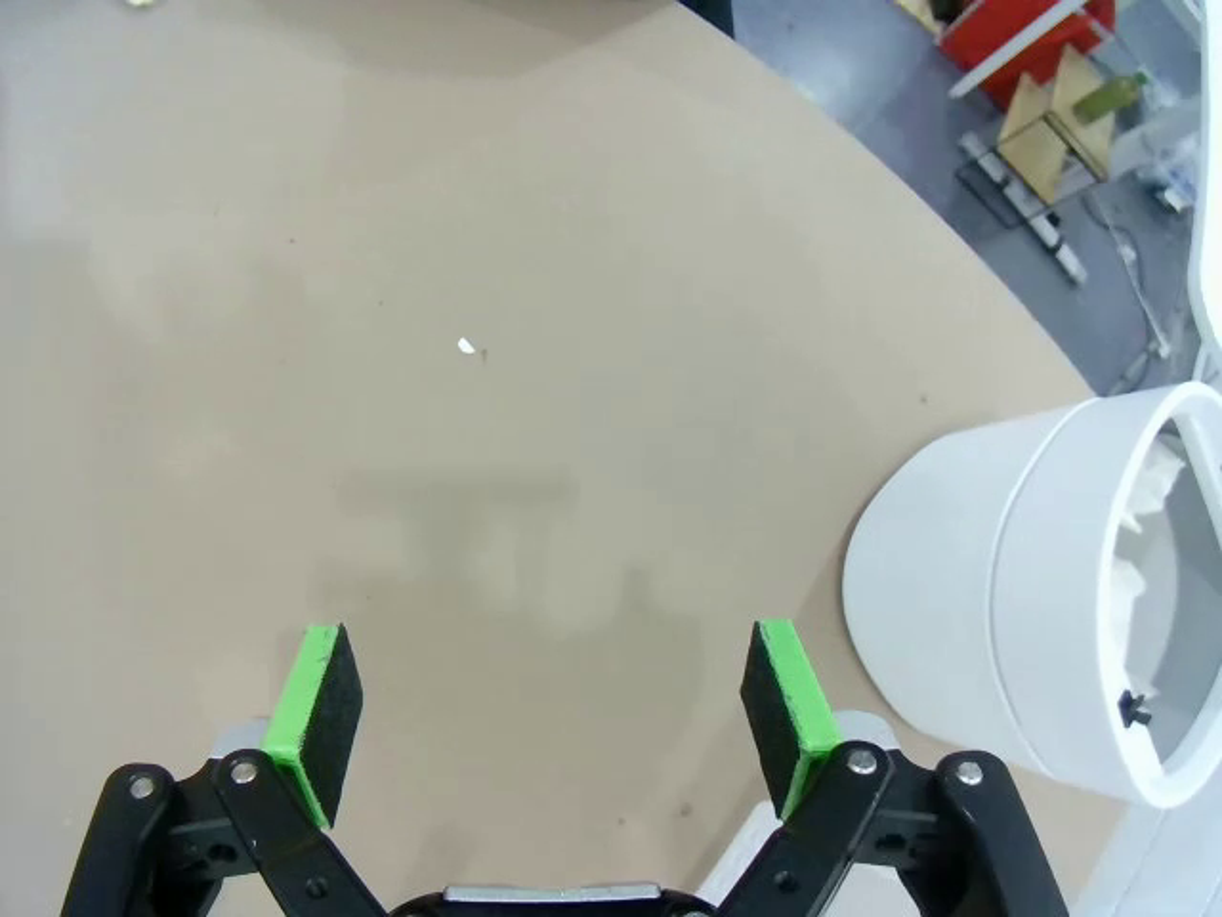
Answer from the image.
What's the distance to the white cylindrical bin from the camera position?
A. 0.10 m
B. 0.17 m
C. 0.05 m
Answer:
B.
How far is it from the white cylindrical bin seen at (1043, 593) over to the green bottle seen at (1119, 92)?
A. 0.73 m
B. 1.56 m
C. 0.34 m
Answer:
B.
